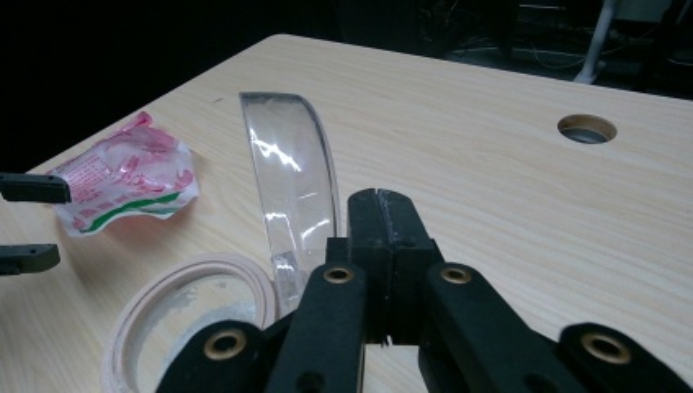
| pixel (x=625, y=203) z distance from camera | 28 centimeters. |
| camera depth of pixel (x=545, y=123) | 36 centimeters. |
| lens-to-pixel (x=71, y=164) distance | 37 centimeters. |
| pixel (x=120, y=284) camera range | 30 centimeters. |
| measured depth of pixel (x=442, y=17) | 176 centimeters. |
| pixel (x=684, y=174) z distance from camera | 29 centimeters. |
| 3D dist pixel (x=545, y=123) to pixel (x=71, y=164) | 49 centimeters. |
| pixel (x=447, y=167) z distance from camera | 34 centimeters. |
